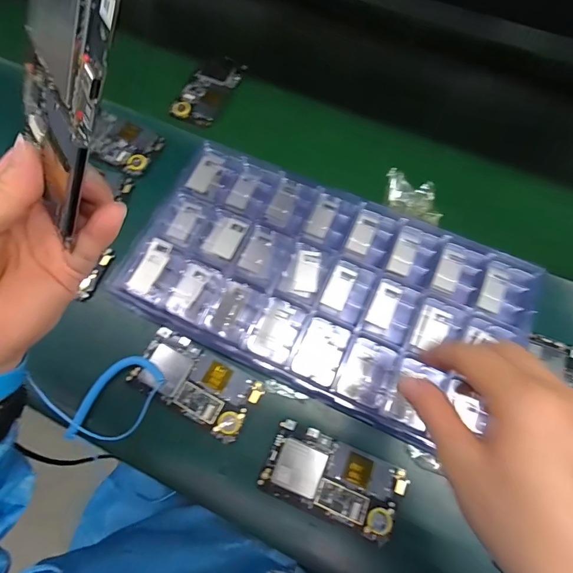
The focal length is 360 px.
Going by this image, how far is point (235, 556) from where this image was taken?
0.283 m

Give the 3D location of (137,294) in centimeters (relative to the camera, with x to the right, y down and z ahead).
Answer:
(-14.8, 0.8, 36.0)

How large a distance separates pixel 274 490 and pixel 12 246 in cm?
28.7

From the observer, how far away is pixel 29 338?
0.184m

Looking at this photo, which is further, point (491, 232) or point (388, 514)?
point (491, 232)

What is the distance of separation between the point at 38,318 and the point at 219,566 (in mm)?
217

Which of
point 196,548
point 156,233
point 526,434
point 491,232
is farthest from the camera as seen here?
point 491,232

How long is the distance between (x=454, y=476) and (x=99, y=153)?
50.2cm

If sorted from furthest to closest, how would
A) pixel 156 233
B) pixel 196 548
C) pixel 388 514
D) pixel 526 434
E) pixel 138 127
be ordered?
pixel 138 127 → pixel 156 233 → pixel 388 514 → pixel 196 548 → pixel 526 434

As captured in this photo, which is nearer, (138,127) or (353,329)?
(353,329)

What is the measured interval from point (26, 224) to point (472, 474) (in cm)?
25.3

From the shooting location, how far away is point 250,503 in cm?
33.7

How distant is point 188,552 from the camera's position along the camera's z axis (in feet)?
0.893

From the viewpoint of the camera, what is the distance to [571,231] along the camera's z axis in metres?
0.514

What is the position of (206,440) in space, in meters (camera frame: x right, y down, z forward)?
(-0.078, 0.150, 0.355)

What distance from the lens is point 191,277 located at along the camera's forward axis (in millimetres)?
371

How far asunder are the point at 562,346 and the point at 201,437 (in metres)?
0.374

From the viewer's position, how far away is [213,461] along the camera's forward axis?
35.2cm

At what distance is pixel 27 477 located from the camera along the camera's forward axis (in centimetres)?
25.5

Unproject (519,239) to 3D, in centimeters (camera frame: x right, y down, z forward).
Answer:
(36.1, -7.4, 56.3)

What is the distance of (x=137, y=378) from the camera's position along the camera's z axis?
14.35 inches

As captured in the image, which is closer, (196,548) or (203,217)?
(196,548)

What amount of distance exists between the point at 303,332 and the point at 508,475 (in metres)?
0.215
